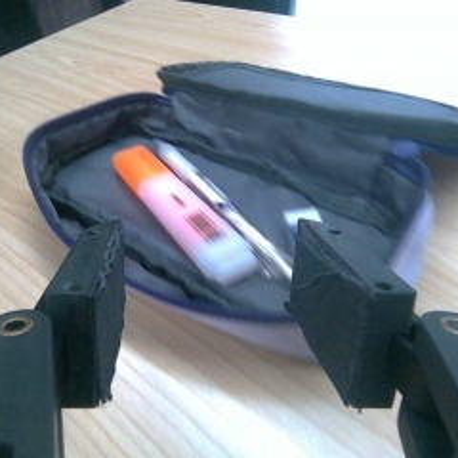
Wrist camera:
What's the distance between the silver pen at pixel (275, 260) and the pencil case at pixel (306, 144)? Tell me briefly.
I'd say 8.1 centimetres.

How much is the width of the orange-capped pink highlighter at pixel (205, 235)? Tell me briefly.
About 2.5 centimetres, judging by the image.

